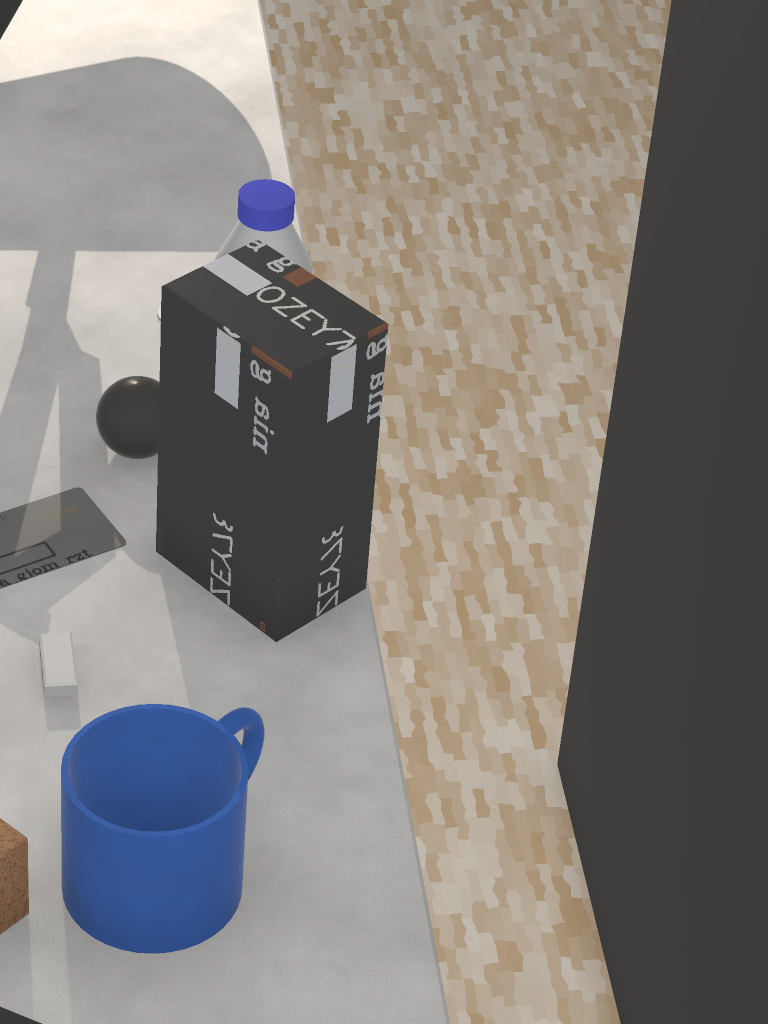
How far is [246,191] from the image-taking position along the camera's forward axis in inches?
59.07

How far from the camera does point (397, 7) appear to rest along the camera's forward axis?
3818 millimetres

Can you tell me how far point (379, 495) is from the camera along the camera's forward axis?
3022 millimetres

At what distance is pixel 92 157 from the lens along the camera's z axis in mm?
1783

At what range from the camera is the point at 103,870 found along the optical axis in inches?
49.47

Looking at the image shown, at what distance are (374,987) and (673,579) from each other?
1.01 meters

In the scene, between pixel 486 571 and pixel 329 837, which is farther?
pixel 486 571

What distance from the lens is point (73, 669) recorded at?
4.624ft

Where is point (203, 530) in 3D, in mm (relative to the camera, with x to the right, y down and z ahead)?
(-92, 9, 1453)

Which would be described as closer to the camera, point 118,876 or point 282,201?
point 118,876

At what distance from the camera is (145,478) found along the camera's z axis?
5.063 ft

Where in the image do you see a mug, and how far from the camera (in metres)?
(156,793), 1.332 metres

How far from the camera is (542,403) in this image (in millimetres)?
3165

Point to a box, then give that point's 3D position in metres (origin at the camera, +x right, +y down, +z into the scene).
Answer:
(268, 436), at (-0.056, -0.036, 1.375)

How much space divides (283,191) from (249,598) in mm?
221

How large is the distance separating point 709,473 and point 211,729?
90.2cm

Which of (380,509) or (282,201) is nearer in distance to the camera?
(282,201)

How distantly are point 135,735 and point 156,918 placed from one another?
88mm

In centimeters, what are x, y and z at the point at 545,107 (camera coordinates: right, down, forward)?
(20.7, -51.9, 364.7)
